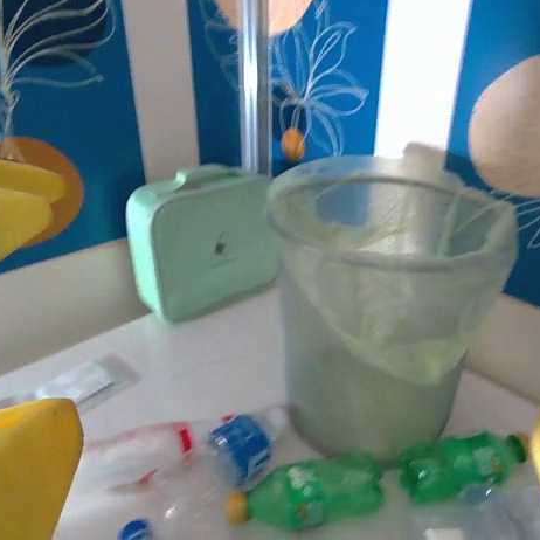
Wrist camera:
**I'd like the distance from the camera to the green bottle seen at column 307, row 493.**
approx. 44.4 centimetres

